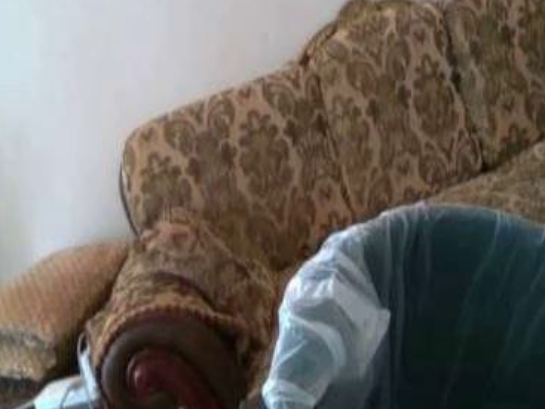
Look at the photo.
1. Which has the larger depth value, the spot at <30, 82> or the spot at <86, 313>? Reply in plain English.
It's the spot at <30, 82>.
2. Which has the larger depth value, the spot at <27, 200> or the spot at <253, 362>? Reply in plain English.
It's the spot at <27, 200>.
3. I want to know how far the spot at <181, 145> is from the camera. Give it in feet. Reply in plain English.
About 5.5 feet from the camera.
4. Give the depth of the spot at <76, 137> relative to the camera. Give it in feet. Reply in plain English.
6.1 feet.
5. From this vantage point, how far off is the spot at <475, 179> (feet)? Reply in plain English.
Close to 5.8 feet.
